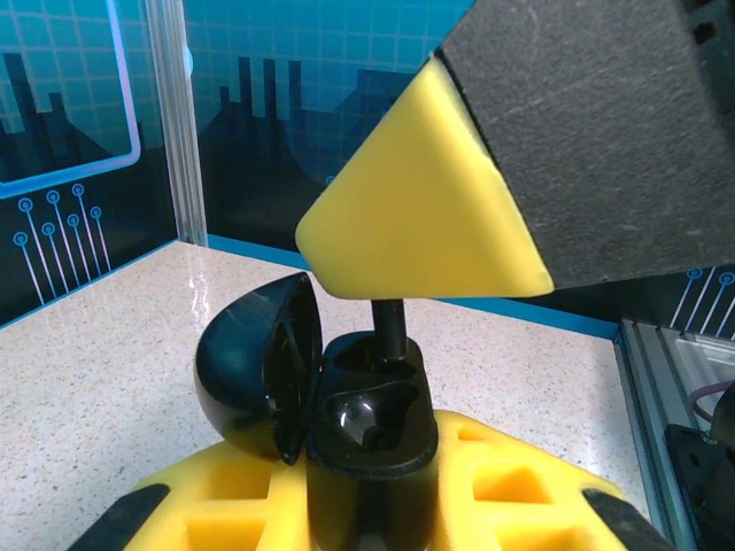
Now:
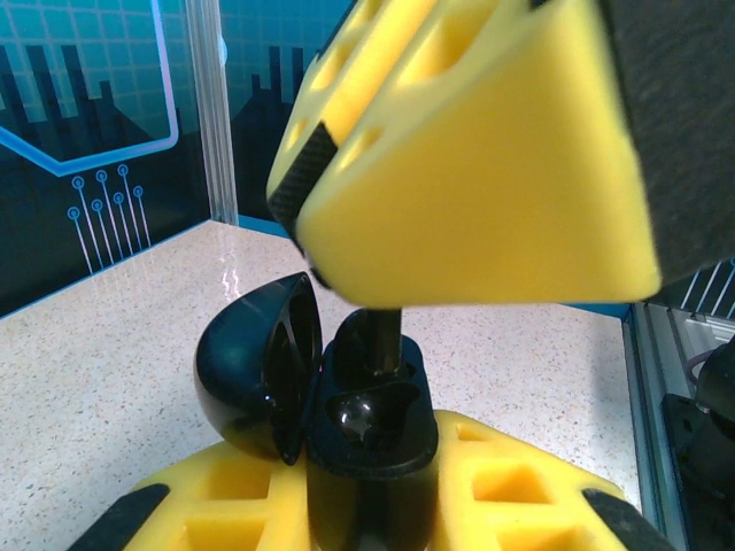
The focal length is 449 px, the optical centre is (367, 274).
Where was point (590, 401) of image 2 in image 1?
[592, 435]
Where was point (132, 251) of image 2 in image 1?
[90, 278]
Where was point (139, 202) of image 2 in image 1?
[97, 224]
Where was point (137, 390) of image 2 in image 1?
[93, 445]
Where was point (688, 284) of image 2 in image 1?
[677, 301]
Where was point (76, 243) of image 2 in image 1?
[24, 272]
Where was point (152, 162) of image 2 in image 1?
[111, 180]
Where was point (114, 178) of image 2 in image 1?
[68, 199]
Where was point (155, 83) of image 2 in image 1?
[114, 95]
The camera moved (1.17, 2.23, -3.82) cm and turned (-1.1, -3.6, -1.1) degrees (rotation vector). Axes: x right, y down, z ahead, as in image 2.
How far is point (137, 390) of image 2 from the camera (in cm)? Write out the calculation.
Same point in image 1: (93, 445)
Lens distortion: small
Without the rotation = (93, 445) rotated by (1.1, 3.6, 1.1) degrees = (129, 425)
Parallax in y = 425 − 390 = 35 px
Pixels from centre = 425 − 274 = 151 px
Depth = (focal length × move down − pixels from centre × move ahead) ÷ parallax = (449 × 2.23 − 151 × (-3.82)) ÷ 35 = (1001.27 − (-576.82)) ÷ 35 = 1578.09 ÷ 35 = 45.1 cm
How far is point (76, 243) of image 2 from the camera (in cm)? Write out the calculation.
Same point in image 1: (24, 272)
Lens distortion: small
Without the rotation = (24, 272) rotated by (1.1, 3.6, 1.1) degrees = (67, 258)
Parallax in y = 258 − 243 = 15 px
Pixels from centre = 258 − 274 = -16 px
Depth = (focal length × move down − pixels from centre × move ahead) ÷ parallax = (449 × 2.23 − (-16) × (-3.82)) ÷ 15 = (1001.27 − 61.12) ÷ 15 = 940.15 ÷ 15 = 62.7 cm
